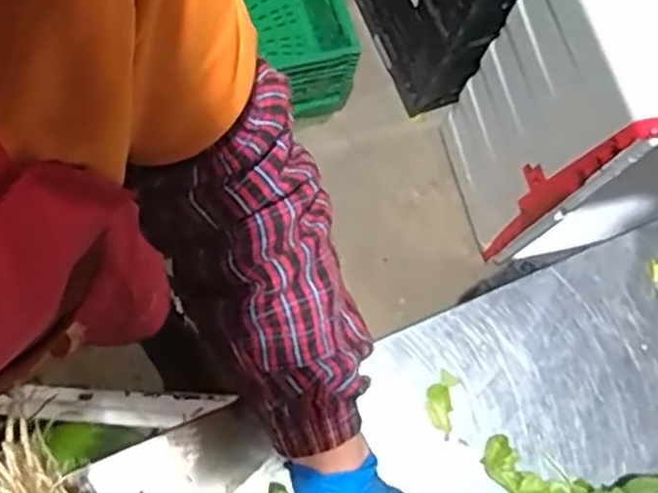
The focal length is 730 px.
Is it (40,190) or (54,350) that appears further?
(54,350)

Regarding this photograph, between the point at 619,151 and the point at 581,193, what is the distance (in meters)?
0.16

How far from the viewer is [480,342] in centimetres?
57.5

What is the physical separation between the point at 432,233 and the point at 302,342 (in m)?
1.16

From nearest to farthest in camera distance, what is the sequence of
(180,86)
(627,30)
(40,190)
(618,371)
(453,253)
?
(40,190) < (180,86) < (618,371) < (627,30) < (453,253)

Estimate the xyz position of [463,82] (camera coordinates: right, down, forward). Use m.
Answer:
(0.251, -0.319, 1.402)

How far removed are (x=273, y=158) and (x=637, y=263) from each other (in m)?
0.35

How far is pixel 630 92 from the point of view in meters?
0.90

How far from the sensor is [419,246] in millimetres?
1563

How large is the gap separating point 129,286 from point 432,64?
0.94m

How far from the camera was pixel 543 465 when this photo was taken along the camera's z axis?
1.843 feet

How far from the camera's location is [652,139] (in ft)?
2.95

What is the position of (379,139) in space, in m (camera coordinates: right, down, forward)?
(0.104, -0.240, 1.605)

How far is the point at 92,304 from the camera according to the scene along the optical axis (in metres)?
0.59

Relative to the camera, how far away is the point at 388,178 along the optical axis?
1590 millimetres

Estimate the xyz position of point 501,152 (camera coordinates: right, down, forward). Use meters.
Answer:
(0.297, -0.171, 1.309)

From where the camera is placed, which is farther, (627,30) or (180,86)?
(627,30)

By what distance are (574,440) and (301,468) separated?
0.23m

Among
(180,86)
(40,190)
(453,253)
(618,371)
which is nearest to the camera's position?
(40,190)

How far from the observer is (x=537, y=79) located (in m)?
1.11

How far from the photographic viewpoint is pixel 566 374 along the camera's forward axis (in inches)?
22.67

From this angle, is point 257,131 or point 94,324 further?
point 94,324

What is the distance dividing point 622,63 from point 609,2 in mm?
92
